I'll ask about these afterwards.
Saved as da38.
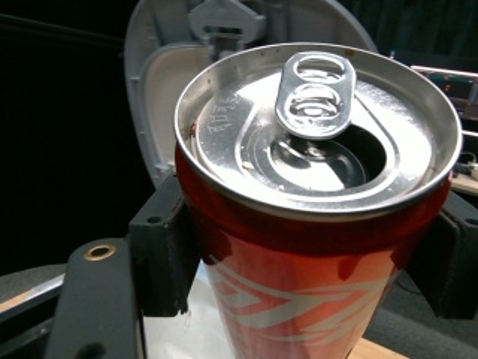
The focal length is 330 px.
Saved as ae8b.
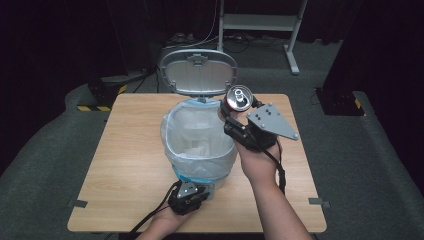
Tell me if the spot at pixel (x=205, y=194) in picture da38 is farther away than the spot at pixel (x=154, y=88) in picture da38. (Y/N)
N

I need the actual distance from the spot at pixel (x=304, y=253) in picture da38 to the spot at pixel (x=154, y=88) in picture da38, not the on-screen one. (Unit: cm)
21.1

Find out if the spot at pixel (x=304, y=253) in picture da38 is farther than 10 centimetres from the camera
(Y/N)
N

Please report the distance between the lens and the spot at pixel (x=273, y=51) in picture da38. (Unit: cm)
9.4

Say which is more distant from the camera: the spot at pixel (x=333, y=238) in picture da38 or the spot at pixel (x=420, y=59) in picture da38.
spot at pixel (x=420, y=59) in picture da38

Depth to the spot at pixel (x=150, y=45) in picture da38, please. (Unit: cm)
22.3

